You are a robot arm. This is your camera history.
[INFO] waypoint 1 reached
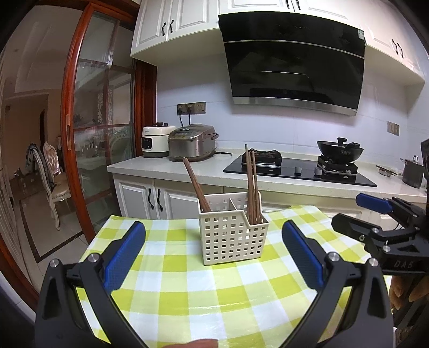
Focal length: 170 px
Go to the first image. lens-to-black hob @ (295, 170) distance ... 27.0 in
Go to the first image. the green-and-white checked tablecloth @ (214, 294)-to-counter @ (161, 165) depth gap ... 25.2 in
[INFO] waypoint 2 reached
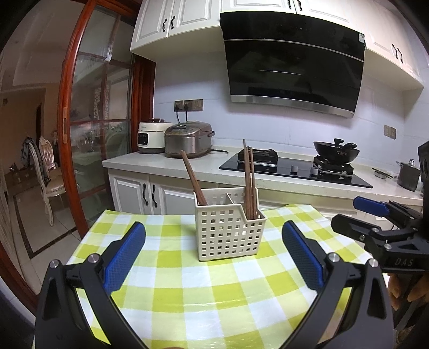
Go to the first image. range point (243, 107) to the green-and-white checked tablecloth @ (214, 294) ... 45.6 in
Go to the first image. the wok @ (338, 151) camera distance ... 26.0 in
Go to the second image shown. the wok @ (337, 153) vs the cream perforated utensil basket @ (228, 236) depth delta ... 13.6 in
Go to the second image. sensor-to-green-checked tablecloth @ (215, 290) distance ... 10.4 in
